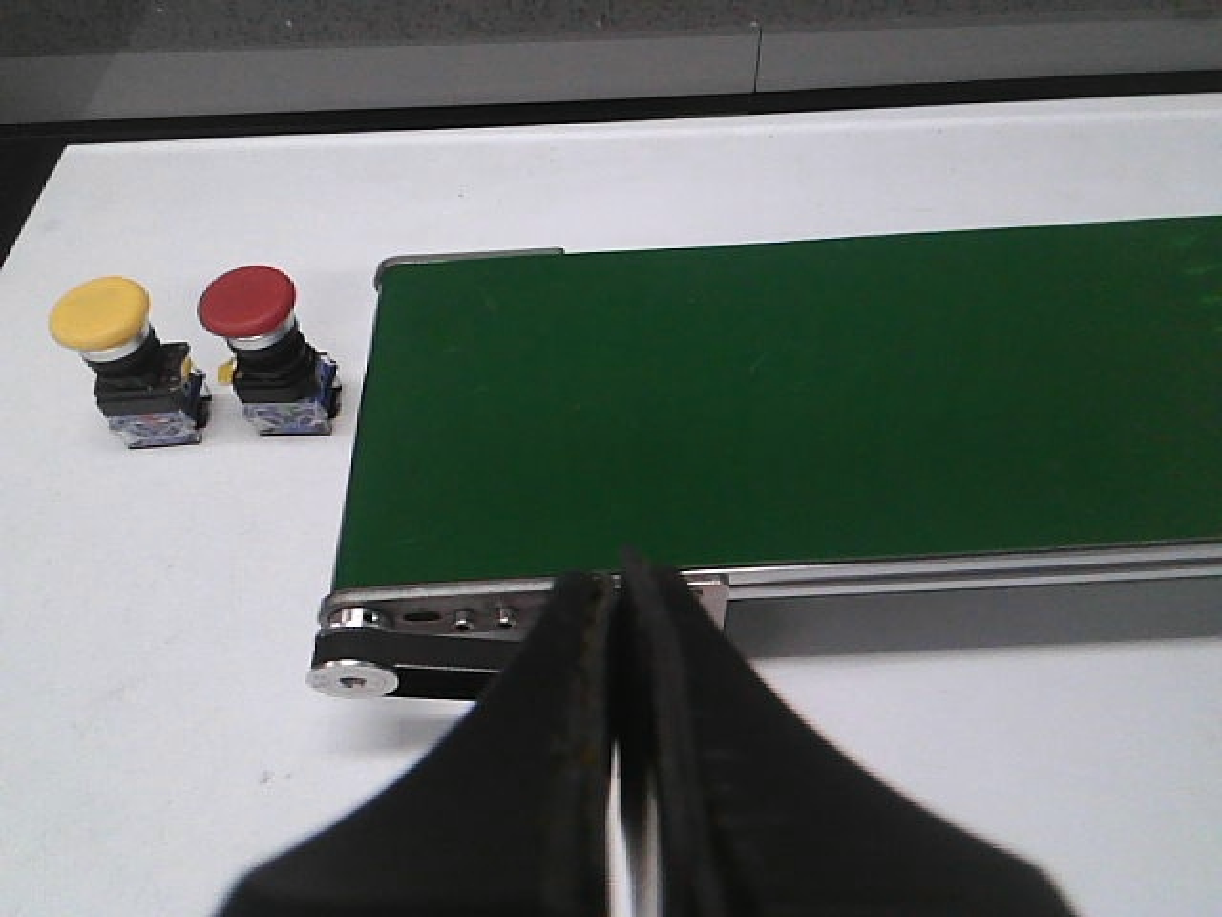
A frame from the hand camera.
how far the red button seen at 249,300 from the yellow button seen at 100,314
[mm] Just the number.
58
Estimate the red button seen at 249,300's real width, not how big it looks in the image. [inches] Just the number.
1.5
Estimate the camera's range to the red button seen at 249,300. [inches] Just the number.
14.8
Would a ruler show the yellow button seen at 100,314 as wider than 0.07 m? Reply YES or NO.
NO
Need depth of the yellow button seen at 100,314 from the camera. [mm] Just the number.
374
